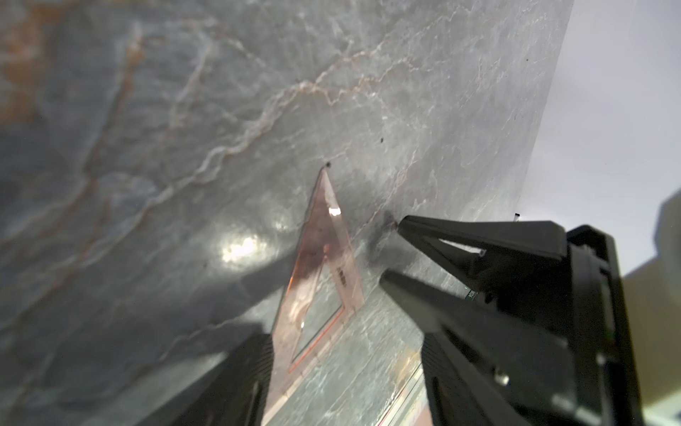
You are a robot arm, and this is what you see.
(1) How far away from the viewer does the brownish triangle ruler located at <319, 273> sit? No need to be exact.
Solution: Around 11 cm.
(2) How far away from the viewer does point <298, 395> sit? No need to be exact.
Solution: The camera is 12 cm from point <298, 395>.
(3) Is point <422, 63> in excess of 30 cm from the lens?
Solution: No
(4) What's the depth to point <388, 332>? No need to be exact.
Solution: It's 18 cm away.
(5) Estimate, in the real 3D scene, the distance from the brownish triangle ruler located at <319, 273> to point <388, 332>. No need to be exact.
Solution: Around 11 cm.
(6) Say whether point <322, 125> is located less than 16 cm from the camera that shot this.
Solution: Yes
